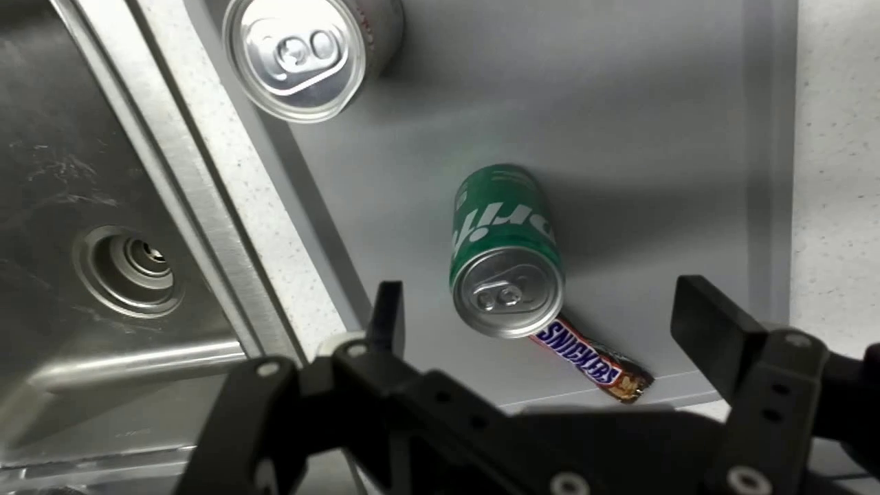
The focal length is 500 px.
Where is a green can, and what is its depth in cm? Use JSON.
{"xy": [505, 272], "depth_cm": 23.2}
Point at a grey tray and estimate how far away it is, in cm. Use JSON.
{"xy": [624, 95], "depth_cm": 28.9}
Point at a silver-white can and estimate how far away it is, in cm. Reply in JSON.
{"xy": [310, 47], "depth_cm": 18.6}
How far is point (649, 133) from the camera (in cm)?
29.8
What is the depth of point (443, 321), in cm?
37.4
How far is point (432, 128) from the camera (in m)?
0.306
